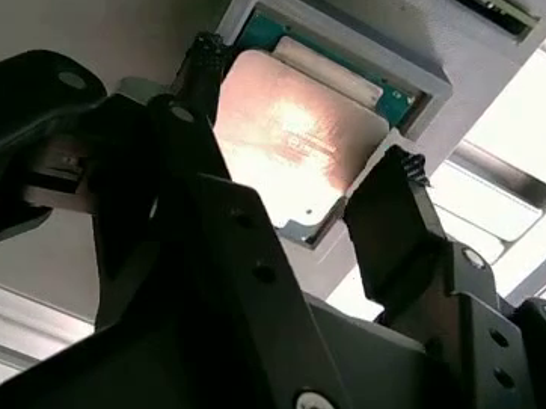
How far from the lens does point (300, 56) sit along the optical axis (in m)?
0.139

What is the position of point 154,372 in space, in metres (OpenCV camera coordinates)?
(-0.014, 0.019, 0.069)

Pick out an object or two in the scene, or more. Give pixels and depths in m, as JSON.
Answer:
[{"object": "cpu", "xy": [294, 130], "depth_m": 0.146}]

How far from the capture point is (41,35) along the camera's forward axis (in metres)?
0.150

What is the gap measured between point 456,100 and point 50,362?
127 mm

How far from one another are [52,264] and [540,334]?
14.9 cm

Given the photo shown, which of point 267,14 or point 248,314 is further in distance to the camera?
point 267,14

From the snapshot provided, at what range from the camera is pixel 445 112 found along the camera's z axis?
16.1 centimetres

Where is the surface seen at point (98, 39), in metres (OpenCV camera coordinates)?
(-0.045, -0.042, 0.151)

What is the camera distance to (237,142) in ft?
0.482

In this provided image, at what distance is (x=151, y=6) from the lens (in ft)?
0.478

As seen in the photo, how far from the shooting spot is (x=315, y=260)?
17.6 cm

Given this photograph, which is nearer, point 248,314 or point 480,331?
point 248,314

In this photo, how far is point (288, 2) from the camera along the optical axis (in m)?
0.133

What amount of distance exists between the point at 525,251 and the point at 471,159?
4.2 cm

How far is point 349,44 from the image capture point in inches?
5.46

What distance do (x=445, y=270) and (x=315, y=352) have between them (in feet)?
0.165

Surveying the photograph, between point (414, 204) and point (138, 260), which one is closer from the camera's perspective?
point (138, 260)
